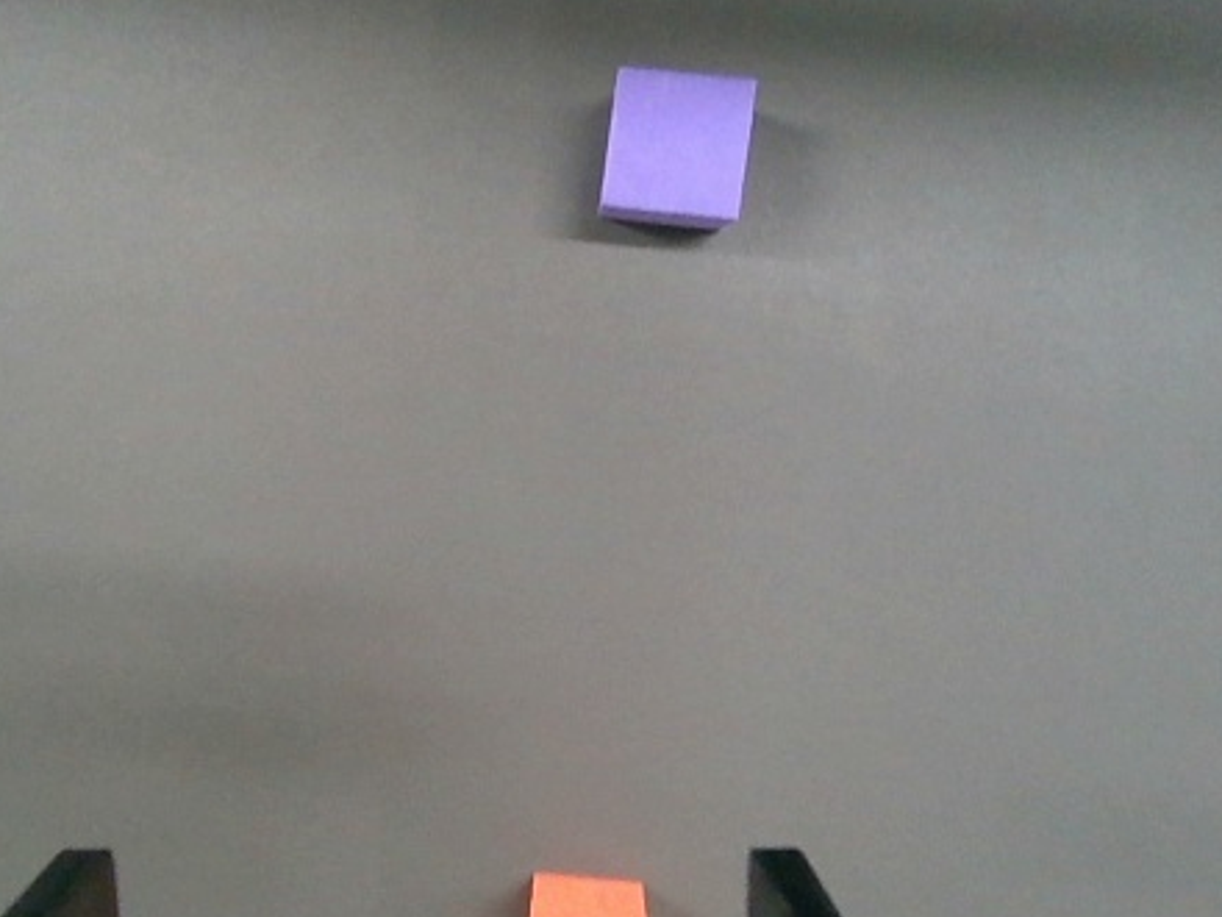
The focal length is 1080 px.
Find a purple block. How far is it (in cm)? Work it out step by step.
Pixel: (681, 126)
Opposite edges: (668, 223), (686, 74)
Size in pixels = sqrt((686 - 668)^2 + (223 - 74)^2) = 150 px
Actual size ≈ 6.4 cm
Distance = focal length * actual size / size in pixels = 1080 * 6.4 / 150 = 46.1 cm
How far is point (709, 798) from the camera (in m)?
0.580
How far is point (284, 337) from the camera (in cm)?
55.9
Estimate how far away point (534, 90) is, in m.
0.528
